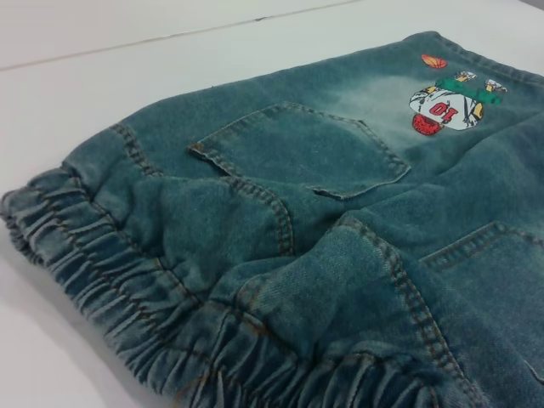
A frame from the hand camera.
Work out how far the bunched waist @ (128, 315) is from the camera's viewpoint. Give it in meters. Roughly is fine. approximately 0.25 m
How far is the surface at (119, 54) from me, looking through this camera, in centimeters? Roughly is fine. approximately 43 cm
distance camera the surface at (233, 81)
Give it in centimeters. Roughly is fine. approximately 44 cm
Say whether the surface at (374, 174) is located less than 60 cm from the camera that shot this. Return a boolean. true
